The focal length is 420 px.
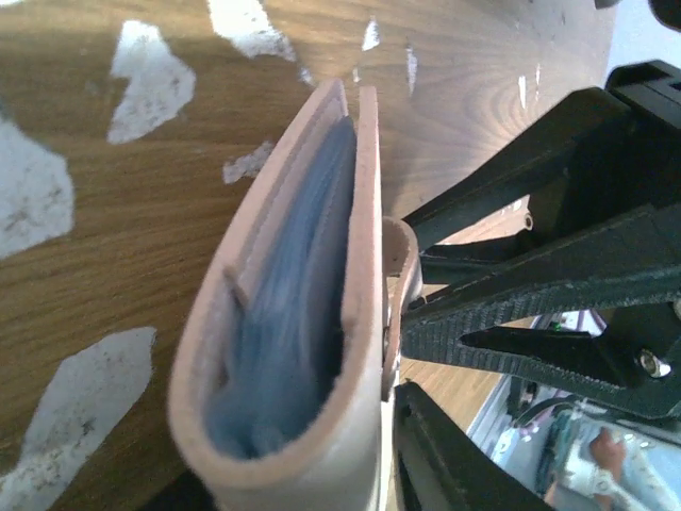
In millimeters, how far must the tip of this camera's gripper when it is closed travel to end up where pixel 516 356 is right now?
49

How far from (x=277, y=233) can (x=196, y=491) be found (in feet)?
0.13

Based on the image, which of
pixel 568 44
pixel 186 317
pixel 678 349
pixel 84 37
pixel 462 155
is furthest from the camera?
pixel 568 44

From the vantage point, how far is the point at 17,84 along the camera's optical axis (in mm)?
51

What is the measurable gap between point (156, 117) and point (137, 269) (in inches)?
0.98

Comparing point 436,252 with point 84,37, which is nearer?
point 84,37

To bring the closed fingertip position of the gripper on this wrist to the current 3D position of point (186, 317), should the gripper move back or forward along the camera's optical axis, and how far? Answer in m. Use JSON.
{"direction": "back", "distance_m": 0.017}

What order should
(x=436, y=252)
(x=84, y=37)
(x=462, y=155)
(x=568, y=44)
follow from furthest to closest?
(x=568, y=44), (x=462, y=155), (x=436, y=252), (x=84, y=37)

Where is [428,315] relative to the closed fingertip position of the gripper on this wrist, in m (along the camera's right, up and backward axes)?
(0.020, 0.021, -0.003)

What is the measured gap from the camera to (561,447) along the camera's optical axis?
79.0 cm

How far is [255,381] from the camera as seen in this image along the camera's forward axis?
6.6 cm

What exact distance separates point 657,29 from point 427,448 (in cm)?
68.8

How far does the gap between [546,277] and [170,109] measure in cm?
8.1

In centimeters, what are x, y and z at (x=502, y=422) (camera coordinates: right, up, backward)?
(14.4, -14.2, -36.4)

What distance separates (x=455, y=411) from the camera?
0.794 feet

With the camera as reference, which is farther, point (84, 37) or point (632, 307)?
point (632, 307)

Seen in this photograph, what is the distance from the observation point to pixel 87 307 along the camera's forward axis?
63mm

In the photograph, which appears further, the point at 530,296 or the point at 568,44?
the point at 568,44

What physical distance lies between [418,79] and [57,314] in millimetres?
119

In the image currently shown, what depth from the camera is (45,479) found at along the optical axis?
6.3cm

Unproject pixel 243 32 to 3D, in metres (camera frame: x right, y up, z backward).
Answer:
(-0.018, 0.042, -0.077)

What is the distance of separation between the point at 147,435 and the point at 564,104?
0.438 feet

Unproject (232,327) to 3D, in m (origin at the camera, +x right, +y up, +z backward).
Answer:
(-0.017, -0.010, -0.065)

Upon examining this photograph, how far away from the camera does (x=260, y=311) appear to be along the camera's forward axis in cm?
6.9

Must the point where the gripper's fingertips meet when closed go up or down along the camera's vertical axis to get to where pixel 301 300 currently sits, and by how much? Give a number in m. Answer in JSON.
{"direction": "up", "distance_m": 0.027}

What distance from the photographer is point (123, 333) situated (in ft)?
0.23

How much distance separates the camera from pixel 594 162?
117mm
